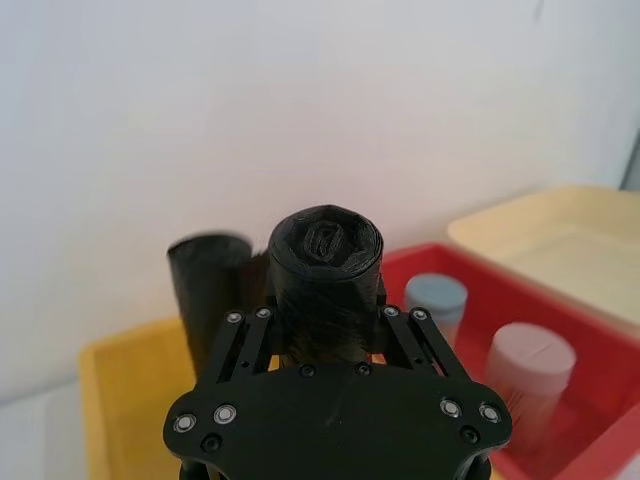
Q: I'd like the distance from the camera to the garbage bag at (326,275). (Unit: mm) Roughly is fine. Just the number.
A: 134
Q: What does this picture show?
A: A black robotic gripper holds a black roll-like cylinder above colored bins near a white wall.
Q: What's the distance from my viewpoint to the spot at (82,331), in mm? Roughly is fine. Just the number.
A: 336
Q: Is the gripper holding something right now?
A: Yes, a black cylinder.
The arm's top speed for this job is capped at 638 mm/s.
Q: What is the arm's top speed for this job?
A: 638 mm/s
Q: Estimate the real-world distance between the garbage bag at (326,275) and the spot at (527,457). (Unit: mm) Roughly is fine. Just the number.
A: 247
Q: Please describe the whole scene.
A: A black gripper grasps a dark, shiny cylinder in the foreground, with another dark cylinder behind it at the yellow bin. To the right, a red bin holds two containers, one with a blue lid and one with a pale pink lid. A cream-colored tray sits beyond the red bin, and a plain white wall fills the background.
